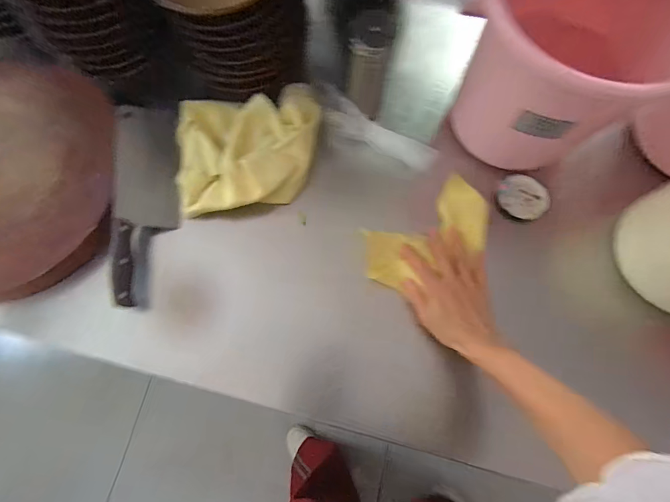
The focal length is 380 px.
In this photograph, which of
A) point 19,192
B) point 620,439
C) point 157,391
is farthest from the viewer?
point 157,391

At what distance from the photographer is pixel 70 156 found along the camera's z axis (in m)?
0.53

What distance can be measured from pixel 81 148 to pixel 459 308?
23.10 inches

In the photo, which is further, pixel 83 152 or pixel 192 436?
pixel 192 436

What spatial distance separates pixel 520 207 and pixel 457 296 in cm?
18.7

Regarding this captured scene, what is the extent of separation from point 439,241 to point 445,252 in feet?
0.06

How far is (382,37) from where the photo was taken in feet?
2.42

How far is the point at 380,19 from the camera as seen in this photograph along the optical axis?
0.71 meters

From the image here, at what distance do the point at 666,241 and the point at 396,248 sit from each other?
0.31 metres

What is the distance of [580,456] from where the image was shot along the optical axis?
32.9cm

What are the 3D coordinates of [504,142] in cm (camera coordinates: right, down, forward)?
(24.4, -15.9, 57.5)

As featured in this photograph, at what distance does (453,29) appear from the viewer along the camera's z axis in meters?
0.69

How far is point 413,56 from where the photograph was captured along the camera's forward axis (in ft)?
2.43

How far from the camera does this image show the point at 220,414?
59.32 inches

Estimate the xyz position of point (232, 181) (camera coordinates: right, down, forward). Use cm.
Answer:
(-15.1, -10.2, 53.7)

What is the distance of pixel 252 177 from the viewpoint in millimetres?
532

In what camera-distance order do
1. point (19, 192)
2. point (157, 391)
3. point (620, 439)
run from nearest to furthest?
1. point (620, 439)
2. point (19, 192)
3. point (157, 391)

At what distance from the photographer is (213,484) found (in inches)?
57.44

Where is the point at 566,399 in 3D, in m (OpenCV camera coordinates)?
(0.202, 0.131, 0.351)

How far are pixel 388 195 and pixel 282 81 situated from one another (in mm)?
275

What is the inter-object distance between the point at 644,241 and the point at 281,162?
0.48m

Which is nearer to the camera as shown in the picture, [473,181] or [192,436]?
[473,181]
